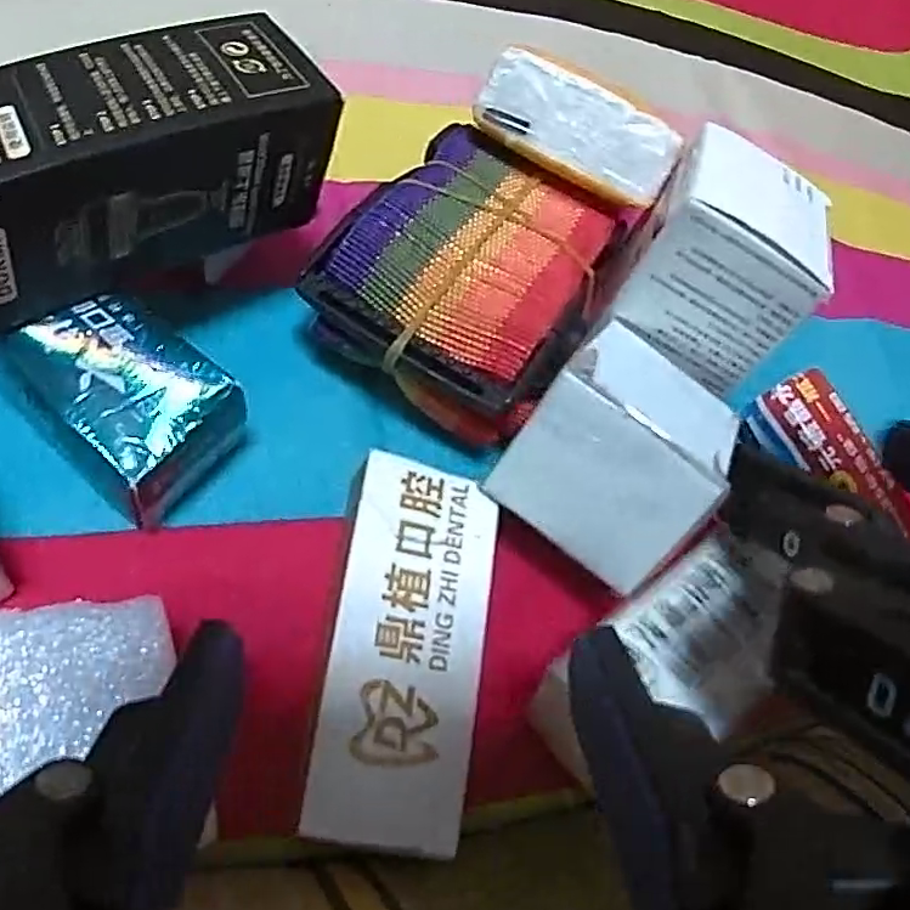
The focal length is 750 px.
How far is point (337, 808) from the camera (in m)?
0.13
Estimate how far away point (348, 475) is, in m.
0.20
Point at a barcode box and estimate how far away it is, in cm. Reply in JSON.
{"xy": [680, 622], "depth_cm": 14.4}
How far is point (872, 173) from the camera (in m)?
0.37
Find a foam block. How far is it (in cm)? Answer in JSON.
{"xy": [0, 696], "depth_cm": 11.7}
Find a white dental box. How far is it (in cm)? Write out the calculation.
Pixel: (410, 645)
Edge pixels: (329, 643), (481, 668)
Apparent size = √((481 − 329)² + (668 − 643)²) = 154 px
Physical size ≈ 3.2 cm
Depth = focal length × physical size ÷ apparent size = 750 × 3.2 ÷ 154 = 15.6 cm
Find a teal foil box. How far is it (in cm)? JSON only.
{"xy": [126, 402], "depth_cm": 15.5}
